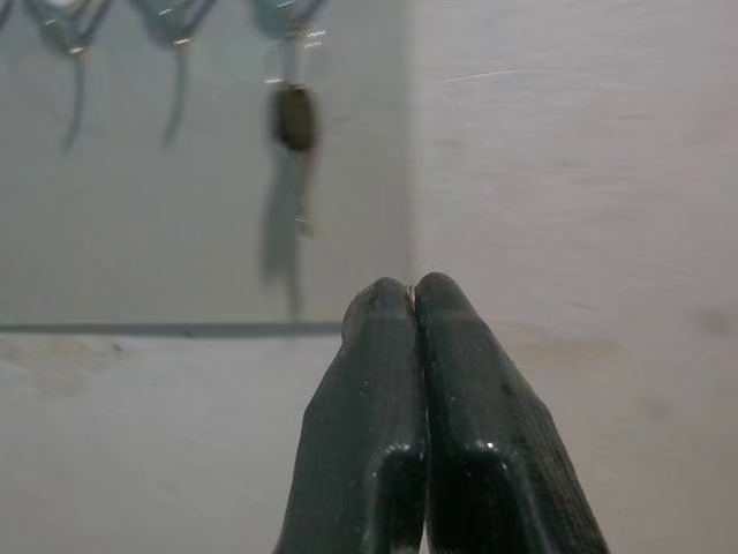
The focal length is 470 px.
How long would a straight line from the point at column 608, row 111 to the point at column 563, row 197 be? Use cm. Answer in JSON.
Answer: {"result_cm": 4.9}
Which is the more faraway one, the point at column 246, row 354 or the point at column 563, row 197? Answer in JSON.
Answer: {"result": "point at column 246, row 354"}
Range to the point at column 35, row 428? Use cm. Answer in JSON.
Answer: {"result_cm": 35.2}
Estimate depth: the point at column 608, row 111. Use cm. Answer in JSON.
Answer: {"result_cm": 25.0}
depth of the point at column 562, row 189
Use cm. Answer in JSON.
Answer: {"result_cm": 26.4}
What depth would a depth sensor at the camera report for the point at column 706, row 164? Use cm. Answer in JSON.
Answer: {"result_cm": 25.3}
Distance between the point at column 35, row 428 and the point at column 562, row 189 please
Use cm. Answer in JSON.
Answer: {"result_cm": 40.0}
